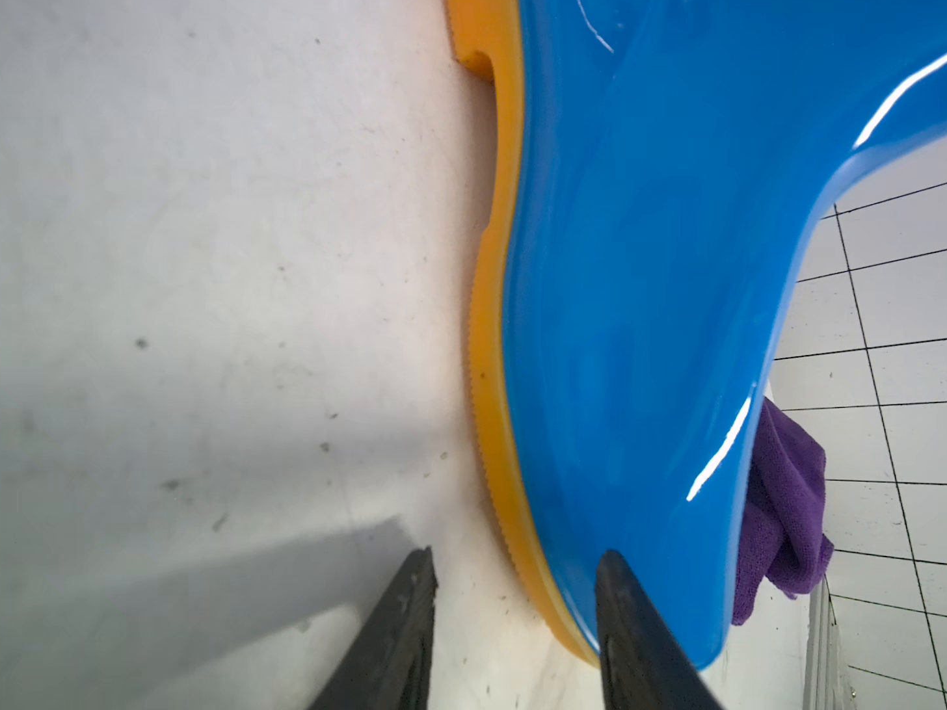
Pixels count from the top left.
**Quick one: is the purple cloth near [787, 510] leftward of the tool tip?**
Nope.

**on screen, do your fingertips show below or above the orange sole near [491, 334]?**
Below.

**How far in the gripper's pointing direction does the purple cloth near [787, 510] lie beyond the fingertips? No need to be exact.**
~10 cm.

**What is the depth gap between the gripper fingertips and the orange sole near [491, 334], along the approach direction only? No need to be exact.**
~3 cm.

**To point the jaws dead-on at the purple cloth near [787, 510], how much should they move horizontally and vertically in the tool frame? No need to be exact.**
Right by 16 cm, down by 10 cm.

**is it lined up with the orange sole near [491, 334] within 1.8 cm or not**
Nope.

